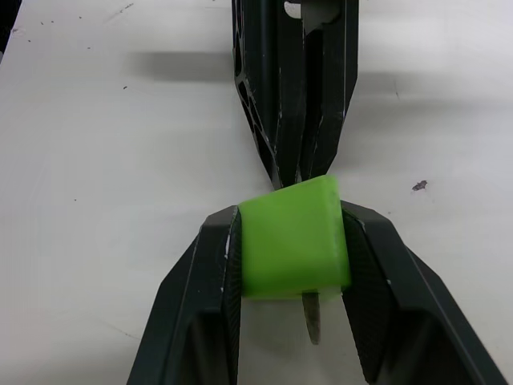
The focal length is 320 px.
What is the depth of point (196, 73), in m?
0.13
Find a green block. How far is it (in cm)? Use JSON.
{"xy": [294, 250], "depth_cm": 7.8}
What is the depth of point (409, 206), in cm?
11.2
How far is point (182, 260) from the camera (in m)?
0.07
